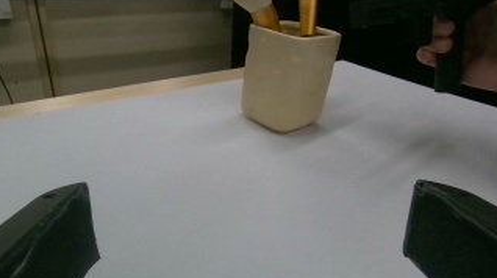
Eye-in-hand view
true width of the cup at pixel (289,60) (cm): 10.1
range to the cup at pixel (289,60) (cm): 34.7
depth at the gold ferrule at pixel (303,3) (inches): 13.5
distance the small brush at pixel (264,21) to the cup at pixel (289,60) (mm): 56
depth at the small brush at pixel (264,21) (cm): 36.4
